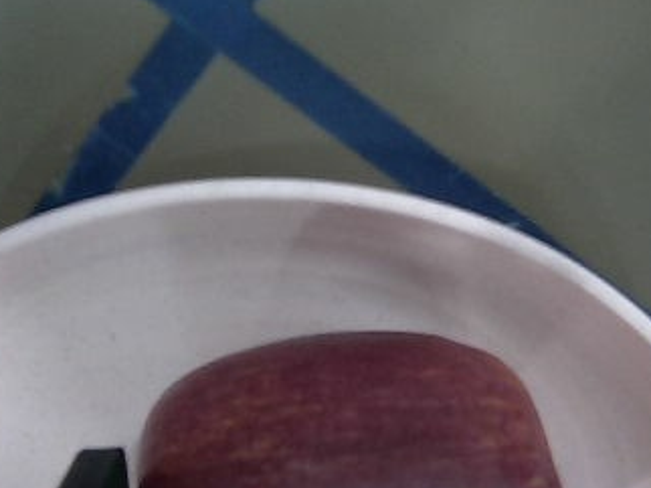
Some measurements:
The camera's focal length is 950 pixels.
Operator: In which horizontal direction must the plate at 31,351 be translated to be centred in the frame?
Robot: right
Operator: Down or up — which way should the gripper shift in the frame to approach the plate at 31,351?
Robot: up
